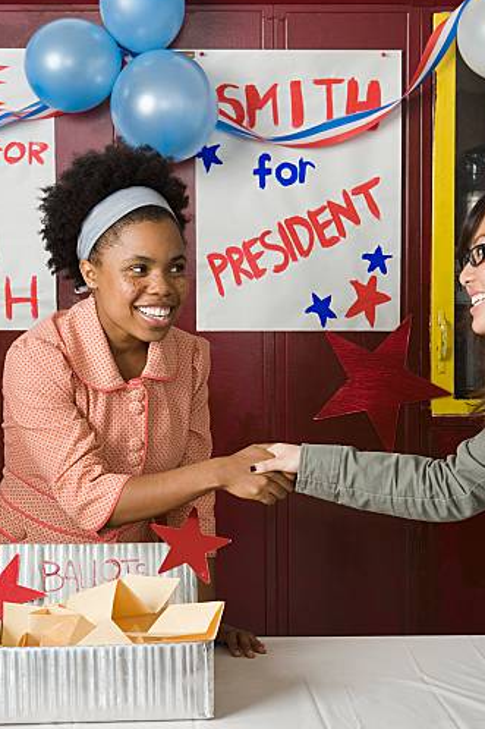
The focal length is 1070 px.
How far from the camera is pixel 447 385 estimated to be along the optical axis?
3459 millimetres

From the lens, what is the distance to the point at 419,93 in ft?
11.3

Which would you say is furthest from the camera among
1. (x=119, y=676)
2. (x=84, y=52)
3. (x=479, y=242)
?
(x=84, y=52)

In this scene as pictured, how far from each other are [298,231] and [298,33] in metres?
0.62

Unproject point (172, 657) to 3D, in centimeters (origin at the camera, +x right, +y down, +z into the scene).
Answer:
(-10, 44, 159)

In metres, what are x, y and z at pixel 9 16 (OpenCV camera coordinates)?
(-0.73, -1.09, 3.37)

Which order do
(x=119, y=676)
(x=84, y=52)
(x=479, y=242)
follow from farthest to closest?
(x=84, y=52), (x=479, y=242), (x=119, y=676)

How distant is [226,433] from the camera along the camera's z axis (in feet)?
11.5

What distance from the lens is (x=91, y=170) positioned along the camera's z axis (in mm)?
2364

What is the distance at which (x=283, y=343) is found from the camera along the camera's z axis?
348cm

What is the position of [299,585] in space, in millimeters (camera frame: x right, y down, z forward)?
(189, 732, 3536)

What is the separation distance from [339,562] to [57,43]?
1.84 meters

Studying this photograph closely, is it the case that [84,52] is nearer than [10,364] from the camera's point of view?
No

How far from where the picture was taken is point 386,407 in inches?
119

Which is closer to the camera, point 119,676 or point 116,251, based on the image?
point 119,676

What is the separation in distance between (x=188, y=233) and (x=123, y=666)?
206 cm

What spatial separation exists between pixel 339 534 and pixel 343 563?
0.10m

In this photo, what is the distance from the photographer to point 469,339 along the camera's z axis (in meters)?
3.49

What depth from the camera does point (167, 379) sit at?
2.30m

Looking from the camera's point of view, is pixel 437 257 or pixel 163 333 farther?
pixel 437 257

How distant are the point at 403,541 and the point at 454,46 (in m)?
1.60

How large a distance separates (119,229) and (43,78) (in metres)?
1.02

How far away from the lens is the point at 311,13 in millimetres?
3406
